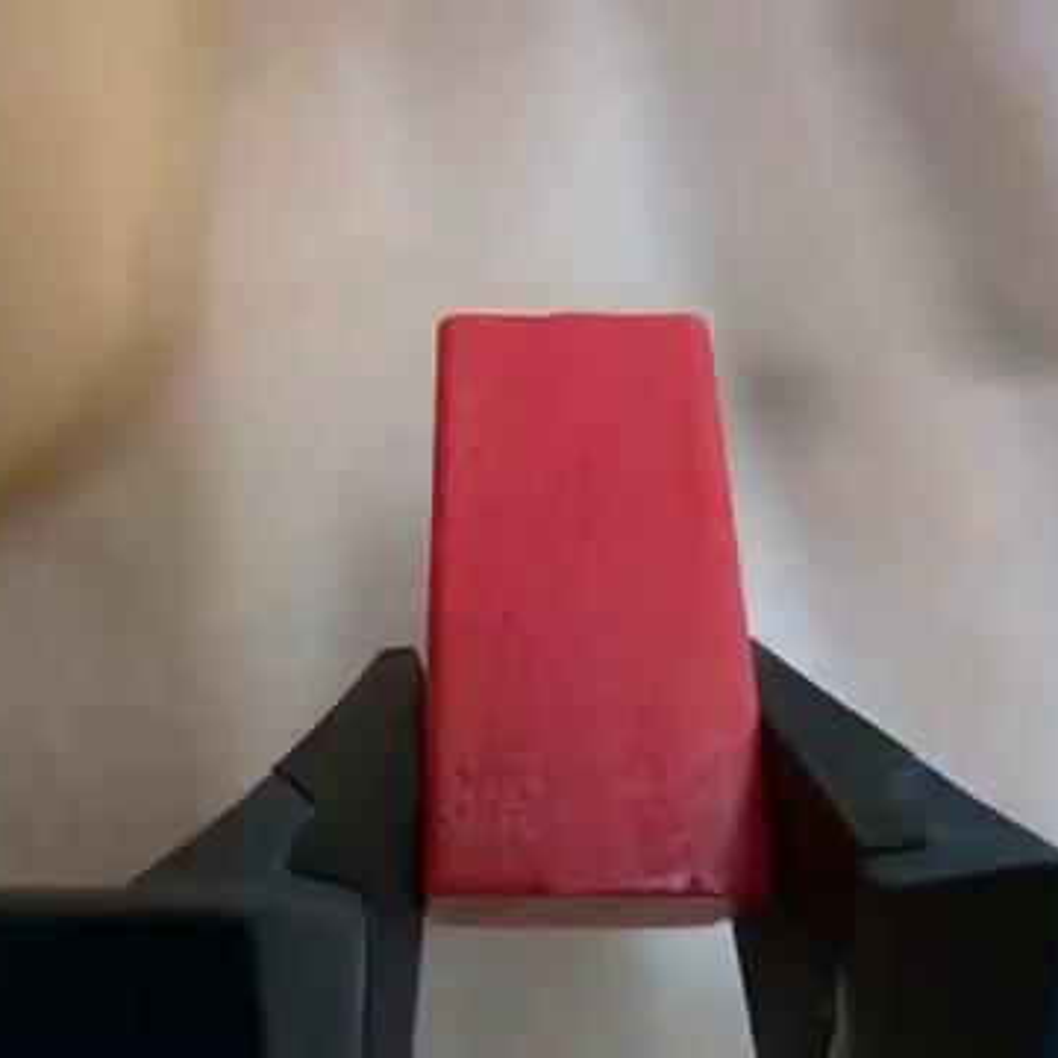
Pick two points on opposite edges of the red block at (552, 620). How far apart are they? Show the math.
Actual size ~ 2.8 cm
Endpoints: (430, 620), (745, 620)
Size in pixels = 745 - 430 = 315 px
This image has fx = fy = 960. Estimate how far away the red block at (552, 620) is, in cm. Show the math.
Depth = focal length * actual size / size in pixels = 960 * 2.8 / 315 = 8.5 cm
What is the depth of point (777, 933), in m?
0.074
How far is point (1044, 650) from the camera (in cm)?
14.5
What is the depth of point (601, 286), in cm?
16.7
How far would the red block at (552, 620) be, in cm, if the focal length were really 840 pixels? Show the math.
Depth = focal length * actual size / size in pixels = 840 * 2.8 / 315 = 7.5 cm
